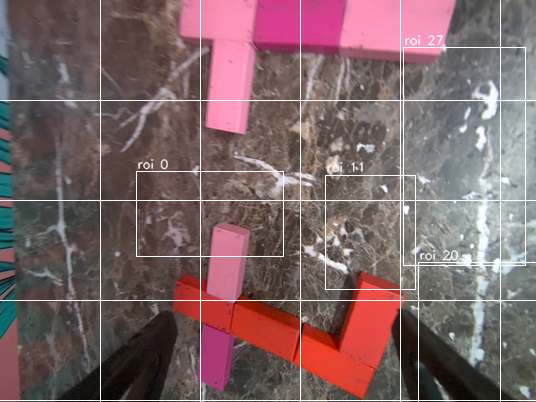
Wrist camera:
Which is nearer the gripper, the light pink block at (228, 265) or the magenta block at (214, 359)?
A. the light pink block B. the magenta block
A. the light pink block
